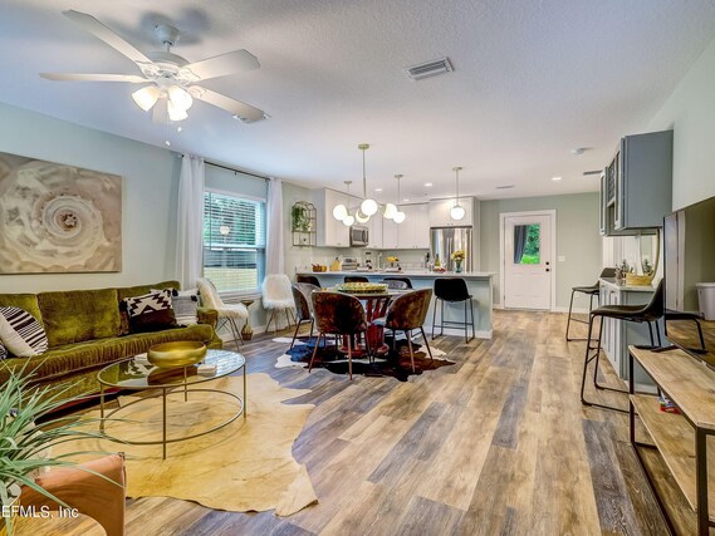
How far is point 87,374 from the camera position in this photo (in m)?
2.76

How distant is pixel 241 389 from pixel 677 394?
294cm

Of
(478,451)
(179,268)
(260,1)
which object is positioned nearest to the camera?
(260,1)

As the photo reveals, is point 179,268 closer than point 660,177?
No

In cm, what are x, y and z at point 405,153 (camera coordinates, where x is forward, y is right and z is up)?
(464, 59, 143)

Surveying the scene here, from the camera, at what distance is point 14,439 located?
25.9 inches

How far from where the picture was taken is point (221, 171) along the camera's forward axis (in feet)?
16.9

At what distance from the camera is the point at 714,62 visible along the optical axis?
2.32 m

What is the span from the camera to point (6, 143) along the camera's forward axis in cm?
308

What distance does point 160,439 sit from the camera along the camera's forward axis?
2.32m

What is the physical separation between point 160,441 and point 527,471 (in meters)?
2.17

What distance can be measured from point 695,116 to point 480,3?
1.79m

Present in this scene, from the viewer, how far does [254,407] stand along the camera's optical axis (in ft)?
9.37

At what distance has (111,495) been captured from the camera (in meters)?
1.08

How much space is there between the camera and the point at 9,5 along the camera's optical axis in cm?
184

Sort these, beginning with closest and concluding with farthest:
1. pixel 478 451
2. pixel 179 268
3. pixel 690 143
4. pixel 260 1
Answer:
pixel 260 1, pixel 478 451, pixel 690 143, pixel 179 268

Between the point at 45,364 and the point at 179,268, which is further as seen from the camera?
the point at 179,268

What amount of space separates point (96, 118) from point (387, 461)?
3891 millimetres

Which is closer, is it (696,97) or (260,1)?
(260,1)

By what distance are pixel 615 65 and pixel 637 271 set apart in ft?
8.22

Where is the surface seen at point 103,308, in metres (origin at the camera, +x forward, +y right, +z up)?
(3.45, -2.45, -0.39)

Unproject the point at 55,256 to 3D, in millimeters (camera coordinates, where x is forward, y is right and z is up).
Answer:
(3404, -2892, 108)

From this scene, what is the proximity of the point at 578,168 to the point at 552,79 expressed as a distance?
10.8ft
